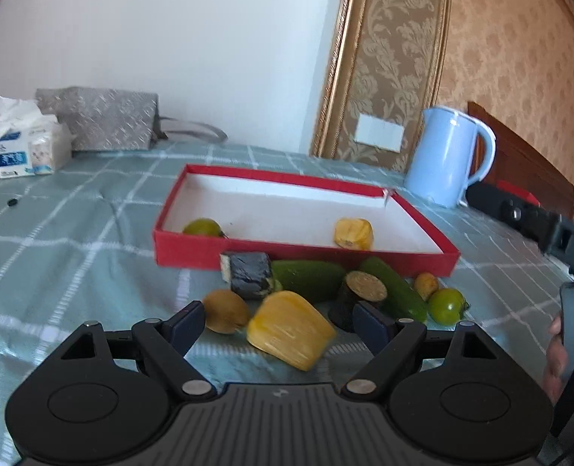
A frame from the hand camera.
From where the camera stands, is the spot at pixel [59, 164] or the spot at pixel [276, 46] closer?
Options: the spot at pixel [276, 46] | the spot at pixel [59, 164]
Answer: the spot at pixel [59, 164]
From where the camera stands, is the spot at pixel [105, 329] or the kettle @ [447, 157] closer?
Options: the kettle @ [447, 157] | the spot at pixel [105, 329]
Answer: the spot at pixel [105, 329]
From where the camera stands, is the spot at pixel [342, 7] or the red box @ [305, 221] closer?
Options: the red box @ [305, 221] | the spot at pixel [342, 7]
Answer: the red box @ [305, 221]
From where the camera stands, is the spot at pixel [358, 270] or the spot at pixel [60, 192] closer?
Options: the spot at pixel [60, 192] | the spot at pixel [358, 270]
Answer: the spot at pixel [358, 270]
The red box @ [305, 221] and the spot at pixel [358, 270]: distance?
Options: 25.2 cm | 6.2 cm | 12.5 cm | 3.1 cm
Answer: 12.5 cm
Give me the range from the camera to the spot at pixel [110, 185].
Options: 33.2 cm | 7.5 cm | 15.8 cm
Answer: 33.2 cm
